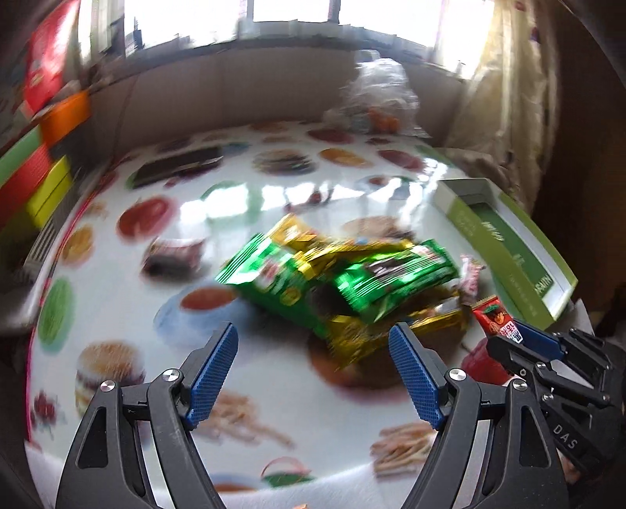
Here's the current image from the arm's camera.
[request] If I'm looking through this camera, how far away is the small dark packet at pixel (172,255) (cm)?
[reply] 20.0 cm.
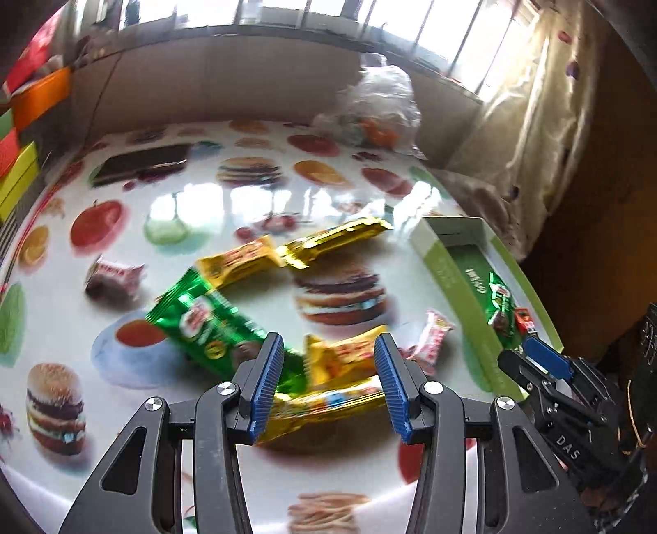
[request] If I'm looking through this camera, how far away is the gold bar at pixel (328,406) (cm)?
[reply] 14.9 cm.
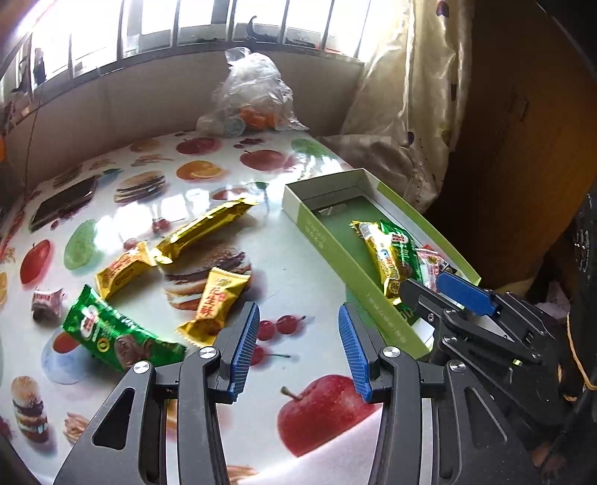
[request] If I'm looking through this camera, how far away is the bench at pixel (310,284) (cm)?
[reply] 22.9 cm.
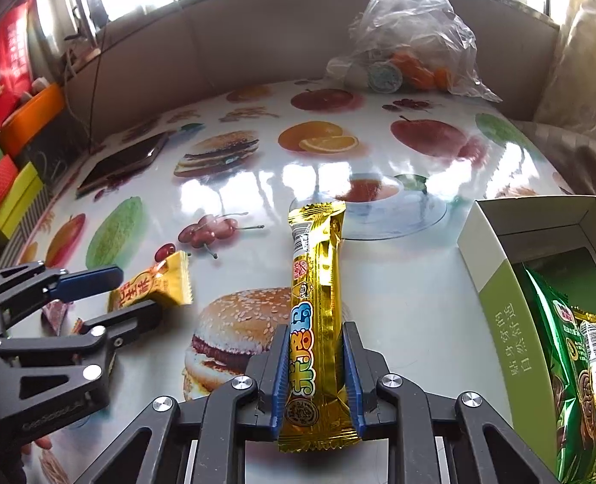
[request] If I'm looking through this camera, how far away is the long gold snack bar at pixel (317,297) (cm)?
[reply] 11.3 cm.
